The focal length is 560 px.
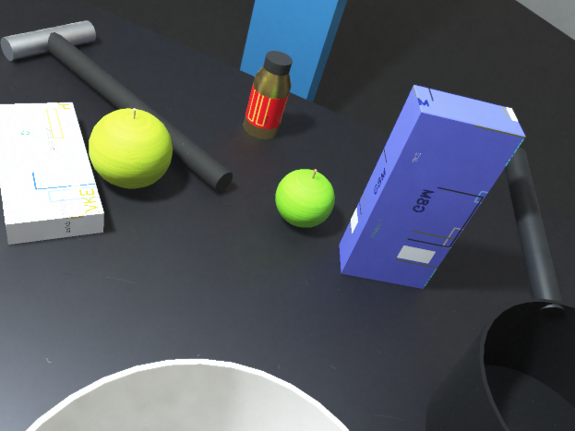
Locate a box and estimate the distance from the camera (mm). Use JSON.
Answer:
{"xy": [427, 185], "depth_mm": 458}

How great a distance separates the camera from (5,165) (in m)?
0.49

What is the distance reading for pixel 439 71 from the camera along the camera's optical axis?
2650 mm

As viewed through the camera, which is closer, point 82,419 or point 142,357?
point 82,419

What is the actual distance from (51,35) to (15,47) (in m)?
0.05

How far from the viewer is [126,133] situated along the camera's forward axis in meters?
0.50

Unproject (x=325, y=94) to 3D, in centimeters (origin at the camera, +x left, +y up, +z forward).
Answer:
(-15.2, 48.6, 222.7)

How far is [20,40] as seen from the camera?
636mm

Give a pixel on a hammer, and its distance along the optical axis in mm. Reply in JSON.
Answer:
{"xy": [110, 89], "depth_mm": 617}

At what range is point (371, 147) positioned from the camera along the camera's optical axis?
2.318ft

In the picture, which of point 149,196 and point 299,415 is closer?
point 299,415

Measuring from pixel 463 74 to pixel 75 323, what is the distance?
260.2 cm

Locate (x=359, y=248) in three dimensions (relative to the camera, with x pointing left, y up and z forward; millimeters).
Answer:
(-66, -30, 511)

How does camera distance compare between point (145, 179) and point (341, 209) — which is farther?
point (341, 209)

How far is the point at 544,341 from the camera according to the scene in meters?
0.47

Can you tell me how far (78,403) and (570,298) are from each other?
0.52m

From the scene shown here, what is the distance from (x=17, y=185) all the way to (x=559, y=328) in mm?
472

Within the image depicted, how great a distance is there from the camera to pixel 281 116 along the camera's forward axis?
65.1 cm

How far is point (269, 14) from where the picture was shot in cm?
162.3
